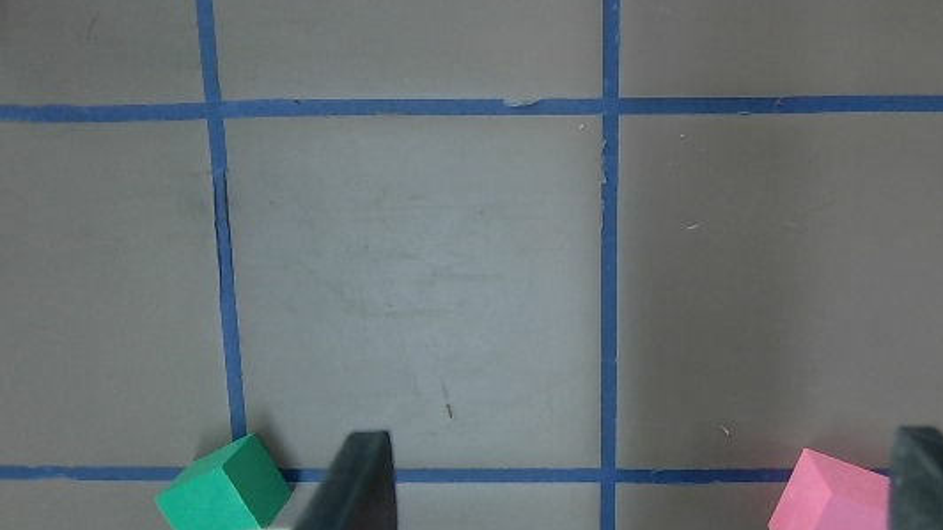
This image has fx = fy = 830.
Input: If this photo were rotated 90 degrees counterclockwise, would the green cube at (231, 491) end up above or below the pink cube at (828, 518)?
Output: below
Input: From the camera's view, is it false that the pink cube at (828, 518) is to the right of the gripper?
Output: no
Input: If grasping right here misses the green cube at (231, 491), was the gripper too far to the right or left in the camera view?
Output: right
